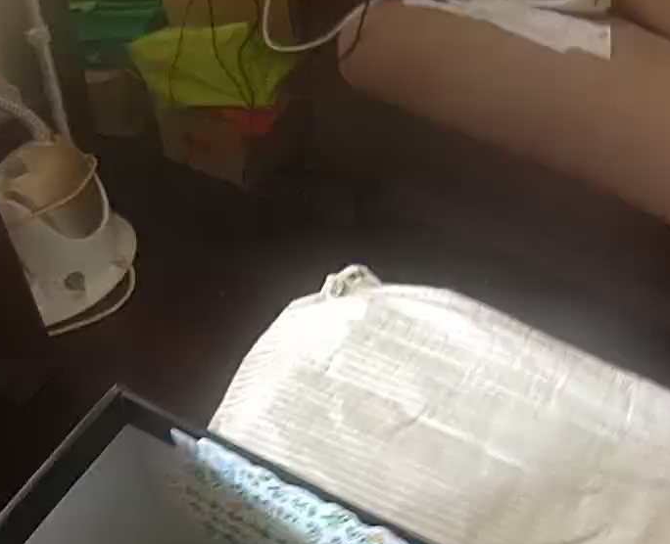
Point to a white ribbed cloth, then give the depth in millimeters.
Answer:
(567, 438), 270 millimeters

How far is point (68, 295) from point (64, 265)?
49mm

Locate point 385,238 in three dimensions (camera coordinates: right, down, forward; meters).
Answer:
(0.087, -0.060, 1.040)

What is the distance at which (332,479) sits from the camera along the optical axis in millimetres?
255

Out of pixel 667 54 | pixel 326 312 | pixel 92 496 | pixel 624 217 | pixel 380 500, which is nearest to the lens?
pixel 92 496

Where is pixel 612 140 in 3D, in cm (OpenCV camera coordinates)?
(33.4, -17.4, 66.8)

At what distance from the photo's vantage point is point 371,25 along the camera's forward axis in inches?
30.75

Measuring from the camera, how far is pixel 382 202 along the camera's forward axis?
1.00m

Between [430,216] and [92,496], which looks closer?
[92,496]

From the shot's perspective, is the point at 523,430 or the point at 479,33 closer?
the point at 523,430

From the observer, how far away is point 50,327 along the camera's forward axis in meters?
0.86

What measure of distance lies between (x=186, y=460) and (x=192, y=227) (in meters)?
0.95

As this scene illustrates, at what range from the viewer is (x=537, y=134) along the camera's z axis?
711 millimetres

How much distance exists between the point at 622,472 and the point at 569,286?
73.3cm

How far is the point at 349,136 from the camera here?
0.93 m

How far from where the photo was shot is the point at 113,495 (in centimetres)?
14.9

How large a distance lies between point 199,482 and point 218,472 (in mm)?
14

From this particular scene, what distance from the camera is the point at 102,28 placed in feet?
3.80
